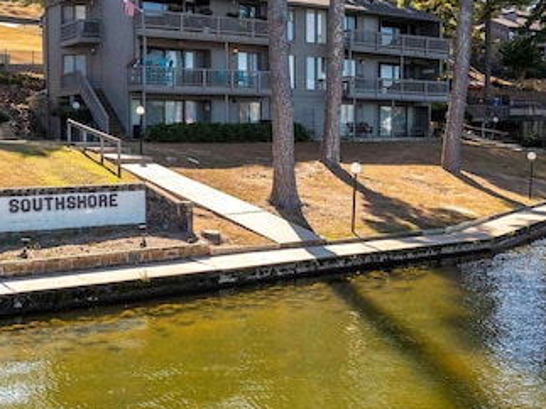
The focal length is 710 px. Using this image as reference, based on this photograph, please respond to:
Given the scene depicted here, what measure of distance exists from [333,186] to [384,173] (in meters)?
4.37

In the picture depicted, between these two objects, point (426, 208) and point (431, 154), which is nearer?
point (426, 208)

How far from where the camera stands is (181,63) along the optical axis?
33.9 meters

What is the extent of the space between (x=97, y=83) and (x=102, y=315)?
22.4 m

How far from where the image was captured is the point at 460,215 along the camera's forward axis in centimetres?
2466

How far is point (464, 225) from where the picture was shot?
76.1 ft

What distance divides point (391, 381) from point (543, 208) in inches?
760

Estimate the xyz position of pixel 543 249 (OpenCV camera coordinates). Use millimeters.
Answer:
(8109, 1335, 21795)

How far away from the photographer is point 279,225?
20446 millimetres

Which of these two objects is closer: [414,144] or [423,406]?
[423,406]

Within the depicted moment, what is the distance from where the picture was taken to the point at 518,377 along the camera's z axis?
35.9ft

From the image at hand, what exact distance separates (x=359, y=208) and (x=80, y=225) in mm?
10114

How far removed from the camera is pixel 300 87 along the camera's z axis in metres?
37.3

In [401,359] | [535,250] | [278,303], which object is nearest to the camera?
[401,359]

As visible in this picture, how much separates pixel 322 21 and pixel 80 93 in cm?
1359

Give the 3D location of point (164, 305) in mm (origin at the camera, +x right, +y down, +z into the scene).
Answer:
(-2208, 2041, 14404)

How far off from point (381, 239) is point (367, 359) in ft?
30.1

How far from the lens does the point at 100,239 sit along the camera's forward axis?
1693 centimetres

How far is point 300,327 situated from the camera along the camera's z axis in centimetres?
1327

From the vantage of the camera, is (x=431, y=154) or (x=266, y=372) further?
(x=431, y=154)

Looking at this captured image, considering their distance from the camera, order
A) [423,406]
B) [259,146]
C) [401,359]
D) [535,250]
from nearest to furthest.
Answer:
1. [423,406]
2. [401,359]
3. [535,250]
4. [259,146]

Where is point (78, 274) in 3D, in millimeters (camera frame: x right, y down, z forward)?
(-4083, 1469, 14753)

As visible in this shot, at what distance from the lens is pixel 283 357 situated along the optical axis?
1151 cm
